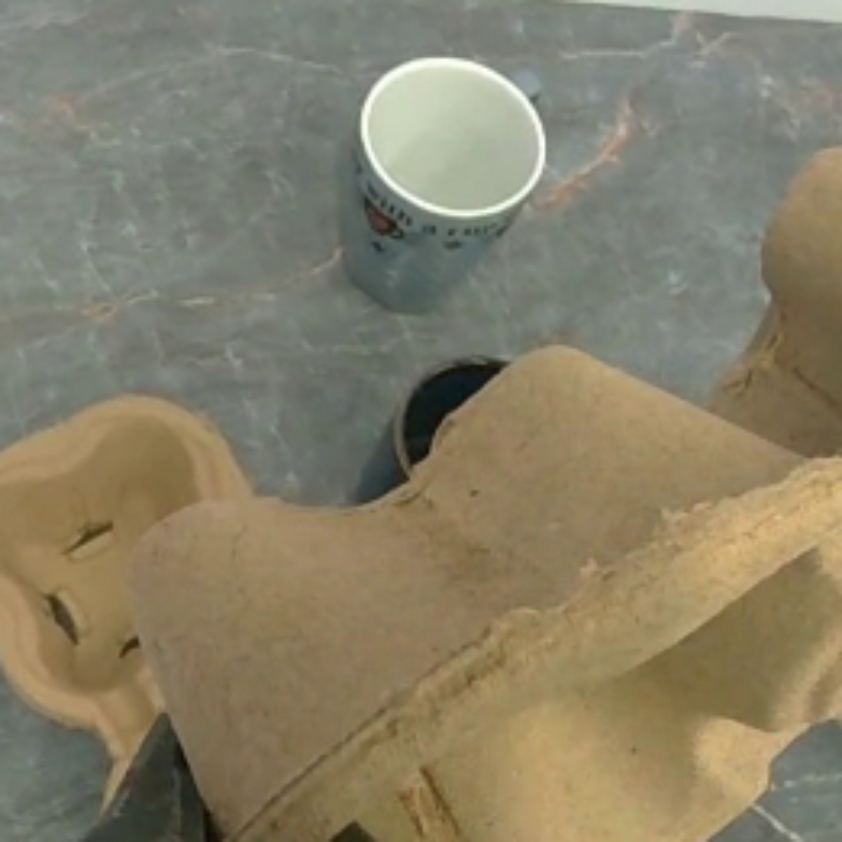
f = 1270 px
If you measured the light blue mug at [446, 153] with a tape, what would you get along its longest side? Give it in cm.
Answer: It measures roughly 9.8 cm.
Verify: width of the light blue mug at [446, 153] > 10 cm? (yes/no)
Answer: No.
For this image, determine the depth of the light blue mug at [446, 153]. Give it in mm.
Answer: Around 482 mm.
